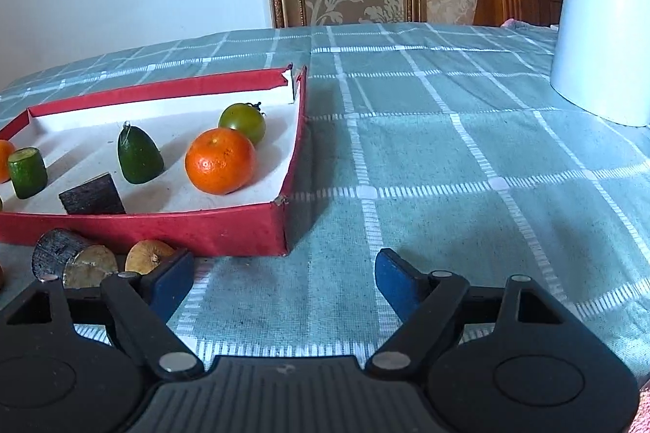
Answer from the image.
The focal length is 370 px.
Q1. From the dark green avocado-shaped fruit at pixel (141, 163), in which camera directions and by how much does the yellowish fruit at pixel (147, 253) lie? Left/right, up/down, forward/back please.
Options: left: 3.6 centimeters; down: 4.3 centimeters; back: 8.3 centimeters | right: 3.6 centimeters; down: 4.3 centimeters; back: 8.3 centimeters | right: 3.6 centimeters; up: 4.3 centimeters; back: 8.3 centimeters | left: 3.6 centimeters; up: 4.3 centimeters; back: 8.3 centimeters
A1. right: 3.6 centimeters; down: 4.3 centimeters; back: 8.3 centimeters

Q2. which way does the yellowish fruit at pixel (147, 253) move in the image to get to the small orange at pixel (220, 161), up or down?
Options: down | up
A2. up

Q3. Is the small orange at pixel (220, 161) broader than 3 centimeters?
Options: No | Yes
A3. Yes

